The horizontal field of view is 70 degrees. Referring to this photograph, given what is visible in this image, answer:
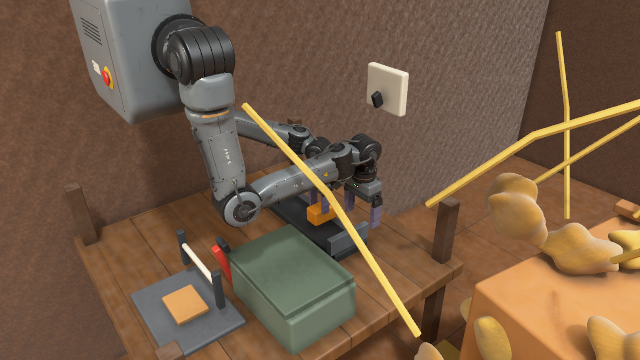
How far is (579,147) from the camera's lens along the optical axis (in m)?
3.078

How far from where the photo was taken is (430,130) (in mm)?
2697

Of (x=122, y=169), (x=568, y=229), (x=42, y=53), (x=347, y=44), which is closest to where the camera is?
(x=568, y=229)

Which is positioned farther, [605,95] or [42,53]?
[605,95]

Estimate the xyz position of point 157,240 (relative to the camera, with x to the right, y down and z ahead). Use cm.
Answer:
(-55.4, 20.6, 155.7)

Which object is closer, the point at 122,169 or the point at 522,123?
the point at 122,169

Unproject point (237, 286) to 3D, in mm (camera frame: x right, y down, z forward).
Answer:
(-234, 303, 1299)

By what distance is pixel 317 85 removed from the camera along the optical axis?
203.1 cm

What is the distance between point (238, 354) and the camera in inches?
45.45

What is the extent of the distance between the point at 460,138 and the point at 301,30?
1.491 meters

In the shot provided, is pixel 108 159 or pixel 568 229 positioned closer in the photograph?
pixel 568 229

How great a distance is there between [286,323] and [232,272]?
10.43 inches

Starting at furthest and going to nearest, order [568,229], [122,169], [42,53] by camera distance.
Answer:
[122,169] → [42,53] → [568,229]

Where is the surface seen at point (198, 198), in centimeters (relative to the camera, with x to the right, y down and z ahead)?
(-47.3, 7.2, 178.1)

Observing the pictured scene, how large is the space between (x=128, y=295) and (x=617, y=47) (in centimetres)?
292.1

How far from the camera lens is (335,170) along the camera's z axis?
113.3 centimetres

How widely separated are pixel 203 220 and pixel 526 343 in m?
1.102

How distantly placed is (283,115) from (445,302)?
3.877 ft

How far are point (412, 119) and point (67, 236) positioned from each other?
69.83 inches

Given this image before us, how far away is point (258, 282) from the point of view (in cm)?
117.9

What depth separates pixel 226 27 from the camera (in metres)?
1.660

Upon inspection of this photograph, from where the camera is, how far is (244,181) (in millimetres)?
1004

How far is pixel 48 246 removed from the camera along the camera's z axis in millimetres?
1580
